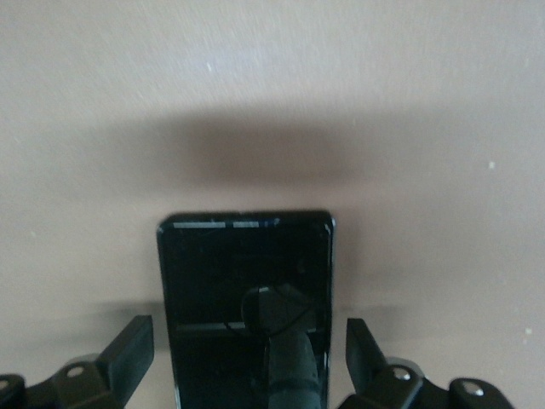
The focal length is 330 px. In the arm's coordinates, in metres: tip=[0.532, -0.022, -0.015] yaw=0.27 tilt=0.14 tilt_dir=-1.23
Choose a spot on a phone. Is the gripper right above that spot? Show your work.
Phone: pixel (245, 265)
Going straight down, the gripper lands at: (252, 325)
Error right in the image ~ -0.001 m
Error up in the image ~ 0.041 m
Image right, in the arm's axes = (cos(yaw), sin(yaw)) = (cos(0.27), sin(0.27)) = (0.964, 0.267)
Image up, in the arm's axes = (-sin(yaw), cos(yaw)) = (-0.267, 0.964)
Move = error right * image right + error up * image up = -0.001 * (0.964, 0.267) + 0.041 * (-0.267, 0.964) = (-0.012, 0.039) m
New position = tip + move = (0.532, -0.022) + (-0.012, 0.039) = (0.520, 0.017) m
Length of the move = sqrt((-0.012)**2 + 0.039**2) = 0.041 m
Lined up (within 0.02 m)? 0.041 >= 0.02, so no
